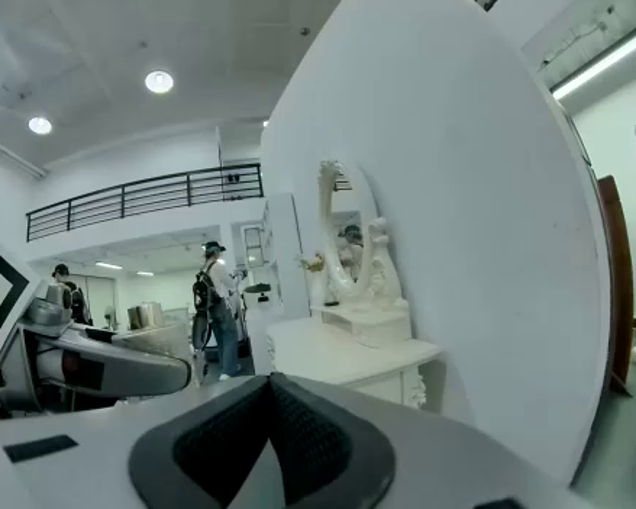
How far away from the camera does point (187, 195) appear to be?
3.936 metres

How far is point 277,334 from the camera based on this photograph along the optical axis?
1.076 meters

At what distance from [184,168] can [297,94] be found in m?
3.899

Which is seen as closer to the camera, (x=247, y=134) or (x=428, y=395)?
(x=428, y=395)

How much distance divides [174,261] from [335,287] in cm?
489.3

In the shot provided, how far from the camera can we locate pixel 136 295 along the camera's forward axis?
4.513 meters

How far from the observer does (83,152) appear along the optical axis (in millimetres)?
3259

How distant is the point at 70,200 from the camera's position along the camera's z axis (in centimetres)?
307.2

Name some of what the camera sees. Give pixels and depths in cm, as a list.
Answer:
- table (349,351): 69.0 cm

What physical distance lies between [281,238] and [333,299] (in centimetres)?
97.6

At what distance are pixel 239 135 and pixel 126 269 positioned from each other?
4513mm

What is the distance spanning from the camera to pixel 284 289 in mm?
1990

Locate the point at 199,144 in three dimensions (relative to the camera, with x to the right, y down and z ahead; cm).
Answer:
(-267.6, -266.3, 436.7)

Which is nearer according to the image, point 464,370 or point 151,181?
point 464,370

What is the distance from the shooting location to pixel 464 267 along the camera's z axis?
0.543 metres

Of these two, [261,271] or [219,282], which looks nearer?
[219,282]

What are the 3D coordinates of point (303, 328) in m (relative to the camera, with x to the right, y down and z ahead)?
(-0.070, 0.394, 1.132)

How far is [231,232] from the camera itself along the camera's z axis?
392.7cm
